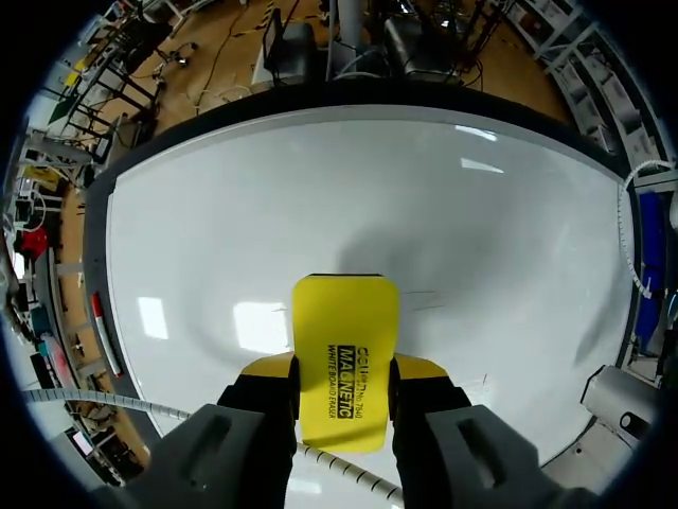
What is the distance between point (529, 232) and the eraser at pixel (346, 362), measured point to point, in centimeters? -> 18.8 centimeters
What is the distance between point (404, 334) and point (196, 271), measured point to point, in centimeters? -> 18.1 centimeters
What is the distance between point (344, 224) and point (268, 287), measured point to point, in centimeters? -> 7.4 centimeters
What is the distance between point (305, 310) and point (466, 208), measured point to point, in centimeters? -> 14.0 centimeters
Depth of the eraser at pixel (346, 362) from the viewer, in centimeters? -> Close to 9.2 centimeters.
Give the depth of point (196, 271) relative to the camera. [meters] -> It's roughly 0.166 meters from the lens.
